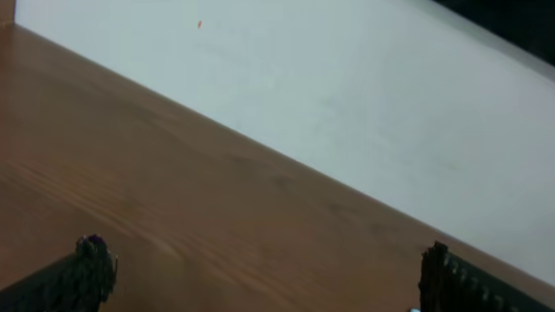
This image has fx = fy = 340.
(1) In this image, which is closer: point (x=331, y=306) or point (x=359, y=253)? Tell me briefly.
Solution: Going with point (x=331, y=306).
(2) I need the actual distance from point (x=457, y=84) to point (x=365, y=103), not the on-screen one. Give it in millimetres. No need to be exact. Answer in a sentence.
Solution: That's roughly 162 millimetres.
(3) Estimate the camera's range to point (x=540, y=135). Give it in millimetres. No need to be exact. Tell me briefly.
Solution: 637 millimetres, roughly.
(4) How distant is point (x=331, y=306) from point (x=540, y=135)? Give it in millimetres. No need to be exact. Tell me briefly.
Solution: Roughly 519 millimetres in a straight line.
